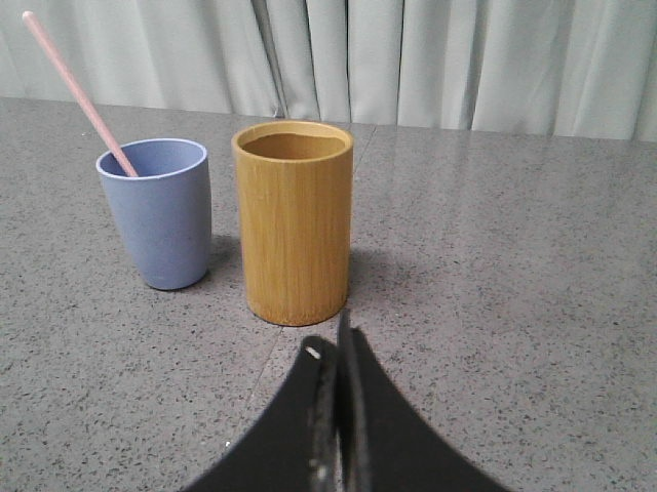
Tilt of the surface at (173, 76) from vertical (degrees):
2
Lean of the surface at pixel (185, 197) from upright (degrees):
4
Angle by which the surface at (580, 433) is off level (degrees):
0
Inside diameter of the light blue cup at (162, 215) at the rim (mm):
71
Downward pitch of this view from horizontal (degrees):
32
